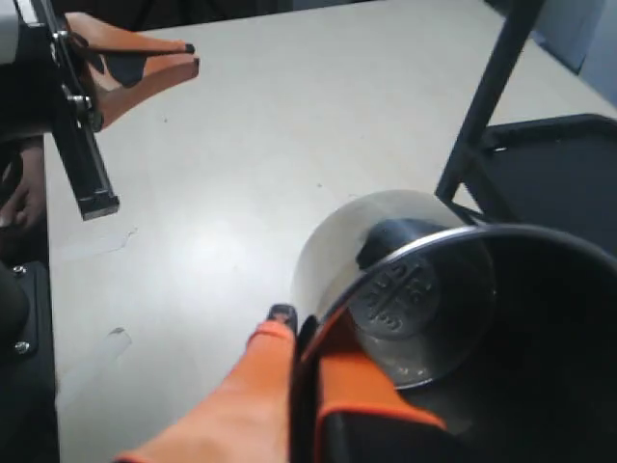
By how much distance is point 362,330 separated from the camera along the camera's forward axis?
0.505ft

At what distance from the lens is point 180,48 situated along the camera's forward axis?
0.981 ft

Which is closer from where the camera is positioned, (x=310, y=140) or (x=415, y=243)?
(x=415, y=243)

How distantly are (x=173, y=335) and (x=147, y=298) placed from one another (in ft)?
0.14

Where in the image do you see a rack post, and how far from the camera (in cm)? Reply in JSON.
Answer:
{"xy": [492, 106], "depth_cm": 27.0}

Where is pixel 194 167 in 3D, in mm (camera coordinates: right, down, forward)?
(-123, -48, 518)

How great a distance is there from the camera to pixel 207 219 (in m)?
0.47

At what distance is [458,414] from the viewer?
0.14m

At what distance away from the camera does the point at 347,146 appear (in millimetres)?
553

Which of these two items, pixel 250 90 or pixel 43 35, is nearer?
pixel 43 35

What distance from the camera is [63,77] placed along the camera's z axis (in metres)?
0.25

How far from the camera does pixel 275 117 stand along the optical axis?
0.58 meters

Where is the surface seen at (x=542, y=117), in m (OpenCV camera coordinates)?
(0.305, -0.122, 0.621)

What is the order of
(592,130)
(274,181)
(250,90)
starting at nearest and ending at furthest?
1. (592,130)
2. (274,181)
3. (250,90)

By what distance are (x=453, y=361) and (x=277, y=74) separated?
0.55 metres

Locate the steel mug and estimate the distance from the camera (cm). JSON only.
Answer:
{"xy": [425, 289], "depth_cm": 15.2}

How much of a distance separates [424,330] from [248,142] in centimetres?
42.5

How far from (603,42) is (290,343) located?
797 mm

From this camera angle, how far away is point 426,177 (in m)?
0.53
